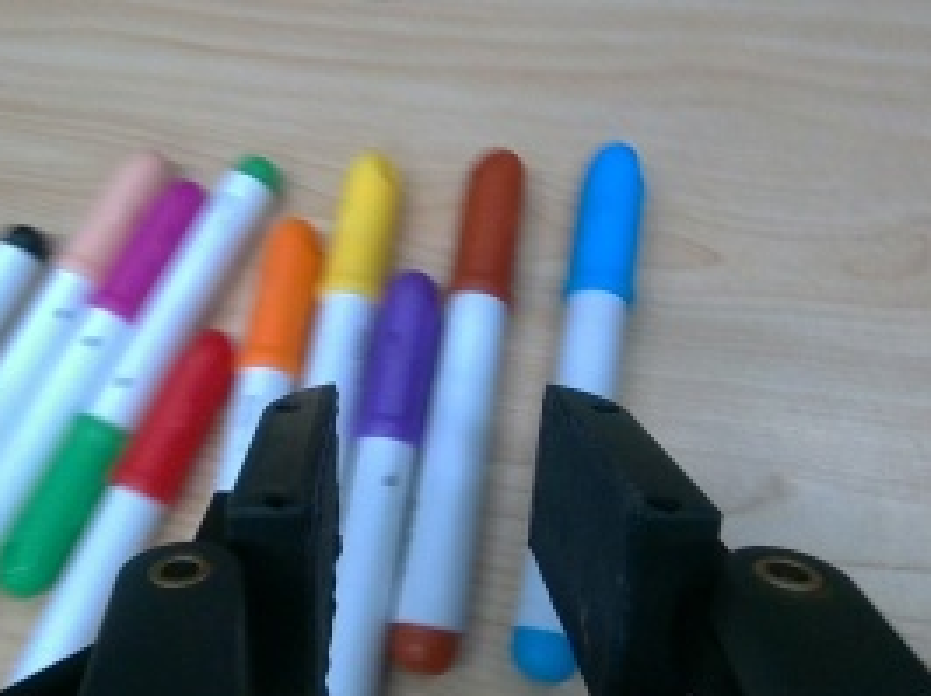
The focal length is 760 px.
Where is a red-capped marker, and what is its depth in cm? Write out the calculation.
Location: (148, 473)
Opposite edges: (101, 498), (156, 529)
Span in pixels = √((156 − 101)² + (529 − 498)²) = 63 px
Physical span ≈ 1.5 cm
Depth = focal length × physical span / span in pixels = 760 × 1.5 / 63 = 18.1 cm
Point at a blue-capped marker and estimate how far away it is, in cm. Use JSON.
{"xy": [603, 253], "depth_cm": 18.5}
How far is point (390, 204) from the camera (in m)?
0.203
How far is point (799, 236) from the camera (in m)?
0.193
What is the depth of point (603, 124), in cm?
21.6
